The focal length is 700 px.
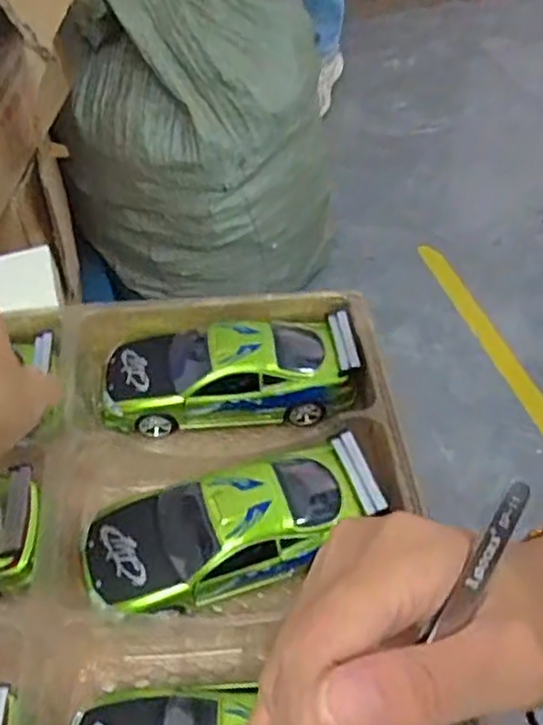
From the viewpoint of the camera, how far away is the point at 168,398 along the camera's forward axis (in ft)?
1.120

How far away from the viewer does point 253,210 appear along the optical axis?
42.76 inches

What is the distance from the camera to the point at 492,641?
18.1 cm

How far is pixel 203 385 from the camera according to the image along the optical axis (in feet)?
1.116

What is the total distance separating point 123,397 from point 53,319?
0.059m

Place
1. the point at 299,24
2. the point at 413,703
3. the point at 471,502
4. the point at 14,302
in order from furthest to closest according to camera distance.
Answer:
the point at 471,502 → the point at 299,24 → the point at 14,302 → the point at 413,703

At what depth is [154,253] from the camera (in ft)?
3.797

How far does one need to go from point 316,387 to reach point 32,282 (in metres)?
0.228

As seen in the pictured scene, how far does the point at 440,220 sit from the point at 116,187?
2.678 feet

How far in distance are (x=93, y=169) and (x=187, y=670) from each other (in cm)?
89.0

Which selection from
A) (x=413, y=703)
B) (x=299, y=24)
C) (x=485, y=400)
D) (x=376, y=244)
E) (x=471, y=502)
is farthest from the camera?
(x=376, y=244)

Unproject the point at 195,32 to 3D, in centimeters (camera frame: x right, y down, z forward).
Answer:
(-10.4, -44.7, 94.8)

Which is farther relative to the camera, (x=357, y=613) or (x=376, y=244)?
(x=376, y=244)

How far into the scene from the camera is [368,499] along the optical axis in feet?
0.984

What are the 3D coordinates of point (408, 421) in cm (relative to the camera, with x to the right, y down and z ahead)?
(23.7, 10.4, 122.4)

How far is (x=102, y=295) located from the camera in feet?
4.101

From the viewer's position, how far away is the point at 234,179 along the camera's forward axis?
1.042 metres

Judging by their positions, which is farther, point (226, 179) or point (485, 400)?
point (485, 400)

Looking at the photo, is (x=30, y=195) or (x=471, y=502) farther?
(x=471, y=502)

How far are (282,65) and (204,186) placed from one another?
0.662ft

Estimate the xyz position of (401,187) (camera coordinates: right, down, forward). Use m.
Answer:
(0.299, -0.404, 1.637)

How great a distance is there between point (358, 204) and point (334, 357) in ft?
4.094

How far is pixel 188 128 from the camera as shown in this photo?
3.216ft
